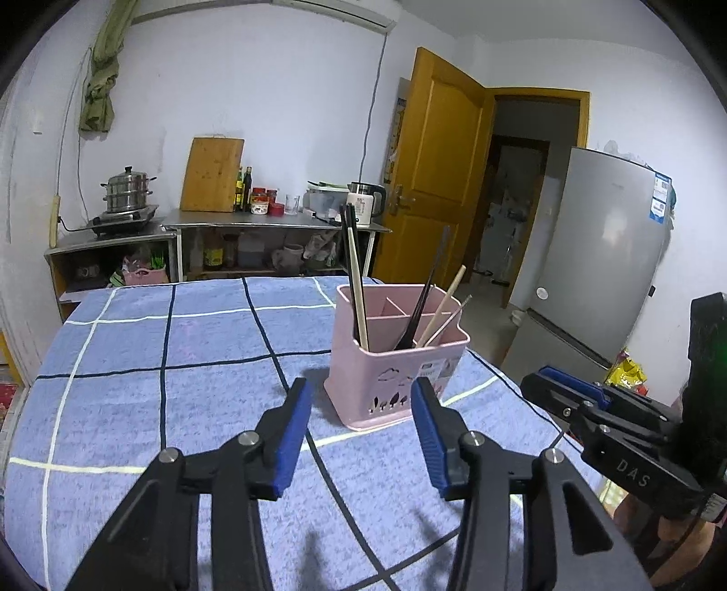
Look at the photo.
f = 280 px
Order the spot at pixel <549, 238> and the spot at pixel <214, 261> by distance to the camera: which is closest? That's the spot at pixel <214, 261>.
Order the spot at pixel <329, 413> and the spot at pixel <579, 328> by distance to the camera: which is closest? That's the spot at pixel <329, 413>.
Order the spot at pixel <334, 142> and the spot at pixel <223, 197> by distance to the camera: which is closest? That's the spot at pixel <223, 197>.
What is the depth value of the spot at pixel <193, 238>? A rough figure will do. Somewhere near 4 feet.
Kindly provide the distance between the spot at pixel <549, 238> and the spot at pixel <193, 238>. A rough figure will do. Roughly 10 feet in a straight line.
